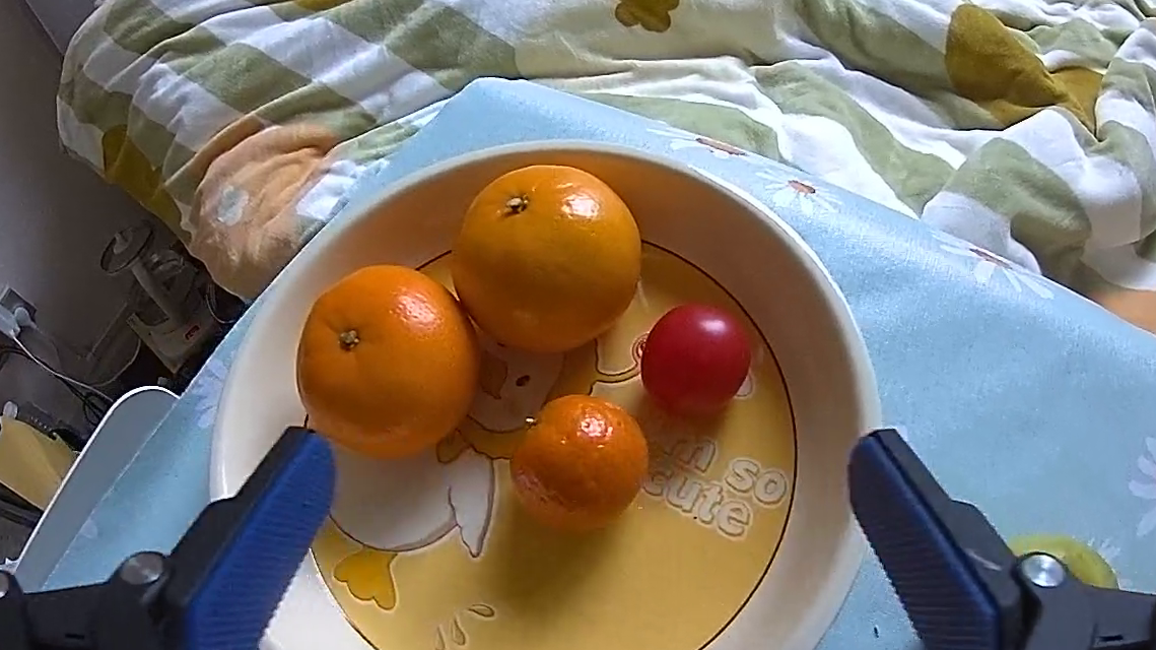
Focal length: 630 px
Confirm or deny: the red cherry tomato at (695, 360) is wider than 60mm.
No.
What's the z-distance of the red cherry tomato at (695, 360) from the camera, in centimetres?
16.9cm.
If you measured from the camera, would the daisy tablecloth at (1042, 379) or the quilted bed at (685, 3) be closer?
The daisy tablecloth.
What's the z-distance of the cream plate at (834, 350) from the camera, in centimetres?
16.2cm.
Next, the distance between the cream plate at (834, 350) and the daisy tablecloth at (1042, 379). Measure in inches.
3.7in.
